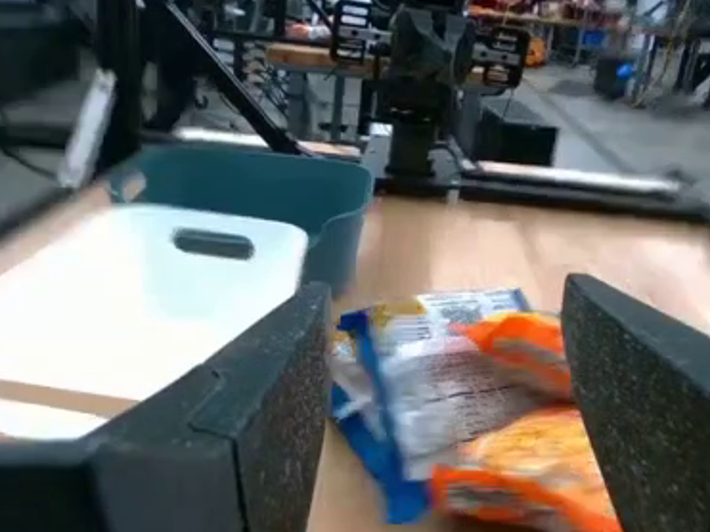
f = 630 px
the orange packet @ x=540, y=448 approach depth from the gripper tips = 11.3 centimeters.
jaw tip to the blue packet @ x=435, y=353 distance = 21.3 centimeters.
the orange packet @ x=540, y=448 side-to-side offset from the jaws = Right: 5.5 centimeters.
